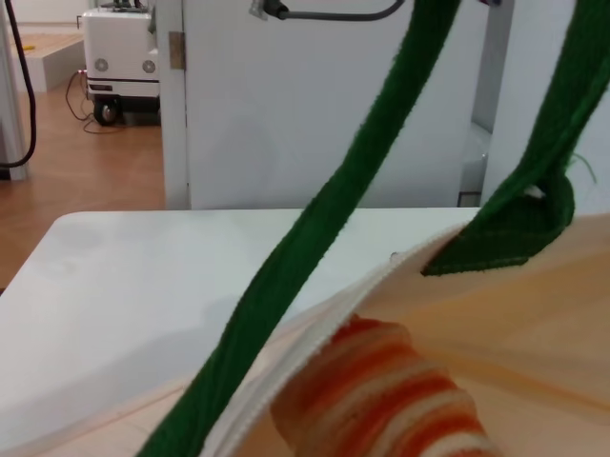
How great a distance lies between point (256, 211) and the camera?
0.735 meters

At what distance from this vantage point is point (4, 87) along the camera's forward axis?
2.656 metres

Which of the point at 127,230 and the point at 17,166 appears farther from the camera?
the point at 17,166

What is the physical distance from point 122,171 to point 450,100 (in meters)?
2.617

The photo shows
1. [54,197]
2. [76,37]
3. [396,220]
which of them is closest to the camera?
[396,220]

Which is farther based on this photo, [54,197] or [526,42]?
[54,197]

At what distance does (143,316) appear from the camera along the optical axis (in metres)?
0.502

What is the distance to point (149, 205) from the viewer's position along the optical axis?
2667 millimetres

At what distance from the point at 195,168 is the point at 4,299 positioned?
292mm

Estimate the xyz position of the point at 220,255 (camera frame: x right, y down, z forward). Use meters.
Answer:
(-0.097, 0.028, 0.614)

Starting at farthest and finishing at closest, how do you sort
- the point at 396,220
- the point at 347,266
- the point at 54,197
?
the point at 54,197 > the point at 396,220 > the point at 347,266

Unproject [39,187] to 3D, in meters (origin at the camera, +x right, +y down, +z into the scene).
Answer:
(-1.318, -0.208, 2.824)

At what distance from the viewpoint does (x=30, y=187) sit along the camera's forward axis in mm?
2818

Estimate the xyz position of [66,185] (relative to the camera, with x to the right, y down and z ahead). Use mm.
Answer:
(-1207, -220, 2864)

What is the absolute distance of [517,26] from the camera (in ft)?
2.372

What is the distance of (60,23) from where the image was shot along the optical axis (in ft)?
13.663

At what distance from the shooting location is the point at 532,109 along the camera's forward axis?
717 millimetres

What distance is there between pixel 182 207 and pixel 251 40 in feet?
0.767

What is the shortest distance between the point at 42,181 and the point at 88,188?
10.13 inches

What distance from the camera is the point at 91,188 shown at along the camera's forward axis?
2.836 m

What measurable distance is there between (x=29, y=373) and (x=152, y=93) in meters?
3.828

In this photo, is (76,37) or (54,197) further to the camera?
(76,37)

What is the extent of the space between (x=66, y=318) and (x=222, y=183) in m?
0.307
